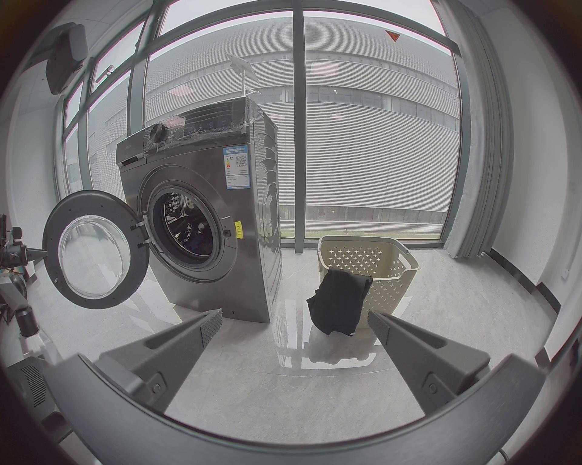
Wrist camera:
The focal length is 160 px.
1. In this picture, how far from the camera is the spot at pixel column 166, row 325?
57.4 cm
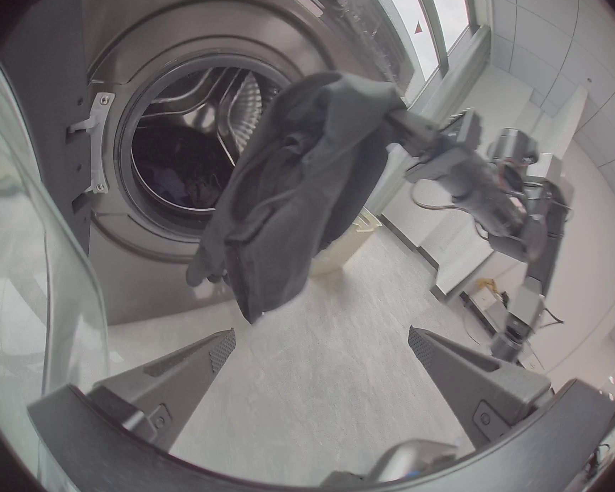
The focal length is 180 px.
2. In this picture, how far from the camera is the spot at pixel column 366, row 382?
58.8 cm
